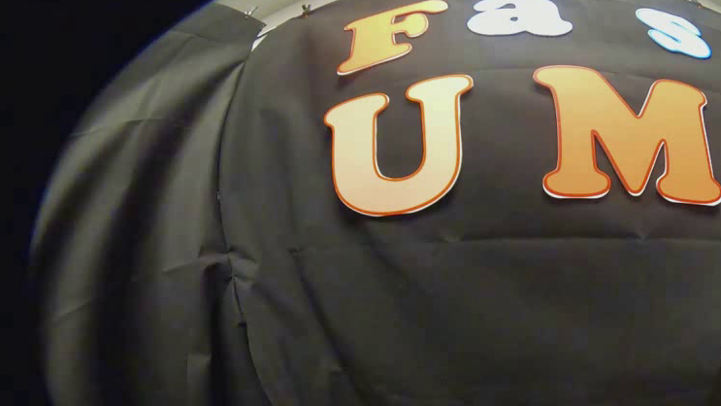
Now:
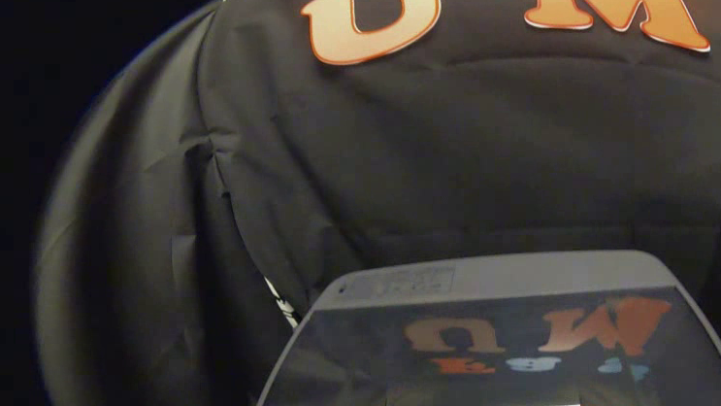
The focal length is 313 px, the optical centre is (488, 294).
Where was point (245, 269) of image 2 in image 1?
[256, 394]
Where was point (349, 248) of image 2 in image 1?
[355, 392]
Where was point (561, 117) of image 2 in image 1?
[566, 305]
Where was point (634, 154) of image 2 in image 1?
[631, 338]
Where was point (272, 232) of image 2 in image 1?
[282, 365]
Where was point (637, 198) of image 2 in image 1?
[629, 377]
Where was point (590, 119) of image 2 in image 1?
[594, 307]
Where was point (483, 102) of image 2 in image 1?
[494, 286]
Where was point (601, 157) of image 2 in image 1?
[599, 343]
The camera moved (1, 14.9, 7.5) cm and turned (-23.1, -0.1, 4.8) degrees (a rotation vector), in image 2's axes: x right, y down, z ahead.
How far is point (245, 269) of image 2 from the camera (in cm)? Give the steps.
Same point in image 1: (256, 394)
Lens distortion: too large to triangulate
Depth ≈ 58.2 cm
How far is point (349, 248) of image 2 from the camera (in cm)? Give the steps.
Same point in image 1: (355, 392)
Lens distortion: too large to triangulate
Depth ≈ 70.4 cm
